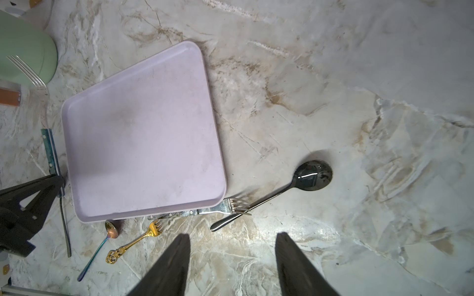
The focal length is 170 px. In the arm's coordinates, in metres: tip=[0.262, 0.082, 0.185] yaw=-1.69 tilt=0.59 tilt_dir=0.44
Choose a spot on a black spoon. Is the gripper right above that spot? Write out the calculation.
Black spoon: pixel (271, 196)
Spot straight below the gripper: (271, 185)
Gap right in the picture ~ 0.002 m
Gap up in the picture ~ -0.015 m
Picture right, in the arm's axes = (cos(yaw), sin(yaw)) = (cos(-1.69), sin(-1.69)) = (-0.119, -0.993)
Picture up, in the arm's axes = (-sin(yaw), cos(yaw)) = (0.993, -0.119)
Move = gap right * picture right + gap up * picture up = 0.002 * (-0.119, -0.993) + (-0.015) * (0.993, -0.119) = (-0.015, 0.000) m
New position = tip + move = (0.262, 0.082) + (-0.015, 0.000) = (0.247, 0.082) m
Distance to move = sqrt((-0.015)**2 + 0.000**2) = 0.015 m
Lined up (within 0.02 m)? 0.015 < 0.02, so yes
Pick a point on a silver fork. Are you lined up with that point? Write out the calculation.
Silver fork: pixel (231, 206)
Spot straight below the gripper: (271, 185)
Gap right in the picture ~ -0.066 m
Gap up in the picture ~ -0.037 m
Picture right, in the arm's axes = (cos(yaw), sin(yaw)) = (cos(-1.69), sin(-1.69)) = (-0.119, -0.993)
Picture up, in the arm's axes = (-sin(yaw), cos(yaw)) = (0.993, -0.119)
Move = gap right * picture right + gap up * picture up = -0.066 * (-0.119, -0.993) + (-0.037) * (0.993, -0.119) = (-0.029, 0.070) m
New position = tip + move = (0.262, 0.082) + (-0.029, 0.070) = (0.233, 0.152) m
Distance to move = sqrt((-0.029)**2 + 0.070**2) = 0.076 m
Lined up (within 0.02 m)? 0.076 >= 0.02, so no
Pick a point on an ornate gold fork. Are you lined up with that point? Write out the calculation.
Ornate gold fork: pixel (134, 242)
Spot straight below the gripper: (271, 185)
Gap right in the picture ~ -0.272 m
Gap up in the picture ~ -0.125 m
Picture right, in the arm's axes = (cos(yaw), sin(yaw)) = (cos(-1.69), sin(-1.69)) = (-0.119, -0.993)
Picture up, in the arm's axes = (-sin(yaw), cos(yaw)) = (0.993, -0.119)
Move = gap right * picture right + gap up * picture up = -0.272 * (-0.119, -0.993) + (-0.125) * (0.993, -0.119) = (-0.092, 0.285) m
New position = tip + move = (0.262, 0.082) + (-0.092, 0.285) = (0.170, 0.367) m
Distance to move = sqrt((-0.092)**2 + 0.285**2) = 0.299 m
Lined up (within 0.02 m)? 0.299 >= 0.02, so no
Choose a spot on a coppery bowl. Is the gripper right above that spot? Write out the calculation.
Coppery bowl: pixel (112, 231)
Spot straight below the gripper: (271, 185)
Gap right in the picture ~ -0.325 m
Gap up in the picture ~ -0.110 m
Picture right, in the arm's axes = (cos(yaw), sin(yaw)) = (cos(-1.69), sin(-1.69)) = (-0.119, -0.993)
Picture up, in the arm's axes = (-sin(yaw), cos(yaw)) = (0.993, -0.119)
Move = gap right * picture right + gap up * picture up = -0.325 * (-0.119, -0.993) + (-0.110) * (0.993, -0.119) = (-0.071, 0.336) m
New position = tip + move = (0.262, 0.082) + (-0.071, 0.336) = (0.191, 0.418) m
Distance to move = sqrt((-0.071)**2 + 0.336**2) = 0.343 m
Lined up (within 0.02 m)? 0.343 >= 0.02, so no
